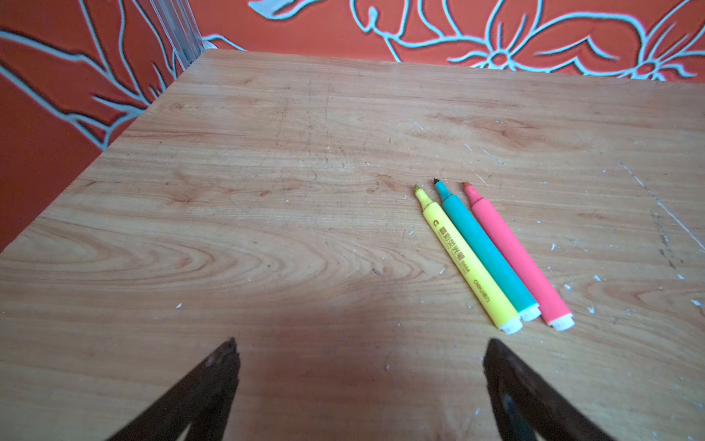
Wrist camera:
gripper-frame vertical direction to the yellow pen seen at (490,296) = Down.
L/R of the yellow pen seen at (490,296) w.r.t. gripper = Right.
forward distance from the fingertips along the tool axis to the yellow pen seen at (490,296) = 6.0 centimetres.
